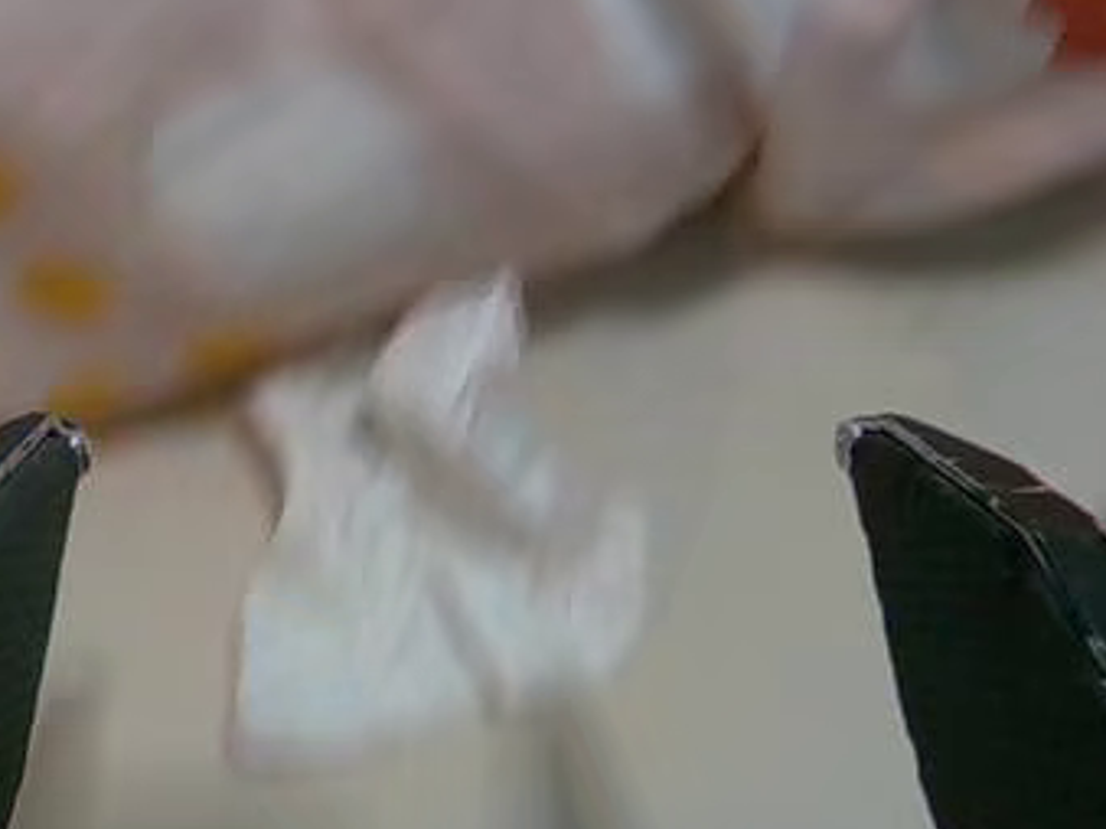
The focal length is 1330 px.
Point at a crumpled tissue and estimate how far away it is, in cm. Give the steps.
Pixel: (429, 540)
Opposite edges: (360, 364), (464, 718)
Span in the image = √((464 - 360)² + (718 - 364)²) = 369 px
Physical span ≈ 6.0 cm
Depth = focal length × physical span / span in the image = 1330 × 6.0 / 369 = 21.6 cm
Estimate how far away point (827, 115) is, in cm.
20.5
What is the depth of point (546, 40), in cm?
19.0
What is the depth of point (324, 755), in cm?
20.5
